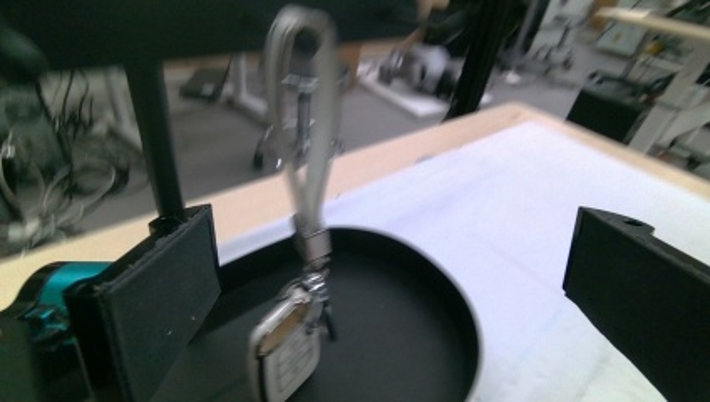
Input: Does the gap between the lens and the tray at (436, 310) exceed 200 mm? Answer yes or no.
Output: Yes.
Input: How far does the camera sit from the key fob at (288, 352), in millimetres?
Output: About 178 mm from the camera.
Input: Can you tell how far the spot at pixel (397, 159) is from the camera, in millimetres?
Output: 474 mm.
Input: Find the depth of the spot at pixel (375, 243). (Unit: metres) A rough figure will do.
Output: I'd say 0.28 m.
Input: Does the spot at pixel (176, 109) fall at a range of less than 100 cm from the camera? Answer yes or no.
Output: No.
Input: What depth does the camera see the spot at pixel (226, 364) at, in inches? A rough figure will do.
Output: That's 8 in.
